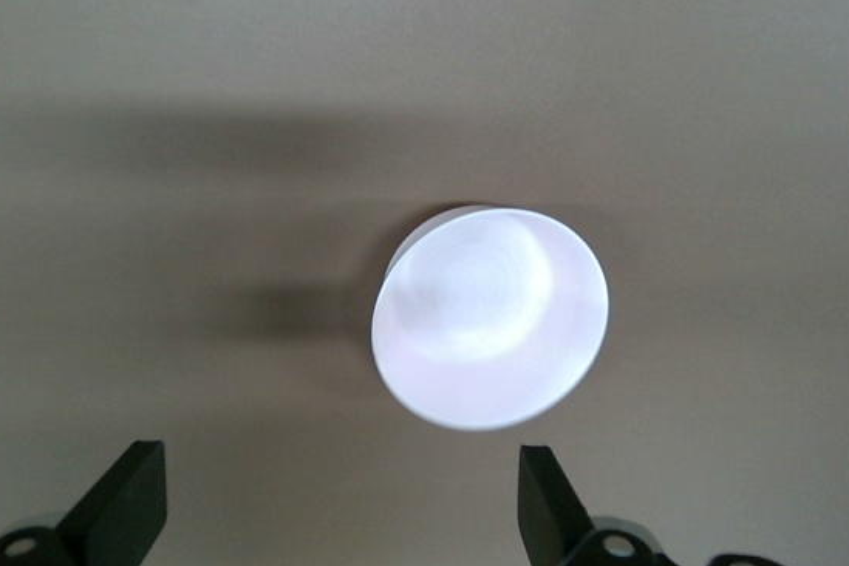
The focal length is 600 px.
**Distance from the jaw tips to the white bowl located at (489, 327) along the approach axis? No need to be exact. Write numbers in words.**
One hundred seventy-five millimetres.

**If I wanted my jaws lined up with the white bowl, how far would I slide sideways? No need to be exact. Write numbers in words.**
Right seventy-one millimetres.

